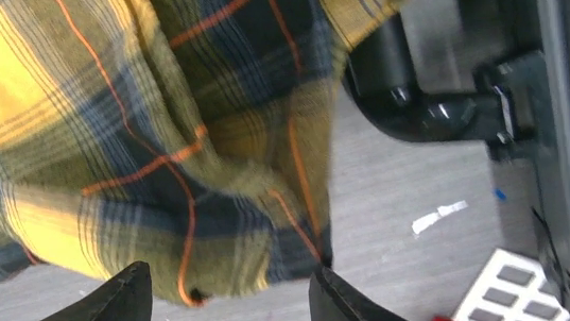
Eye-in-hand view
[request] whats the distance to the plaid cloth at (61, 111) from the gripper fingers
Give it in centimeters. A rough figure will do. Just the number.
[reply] 11
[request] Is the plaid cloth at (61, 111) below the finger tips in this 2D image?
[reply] no
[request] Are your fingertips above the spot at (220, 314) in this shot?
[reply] yes
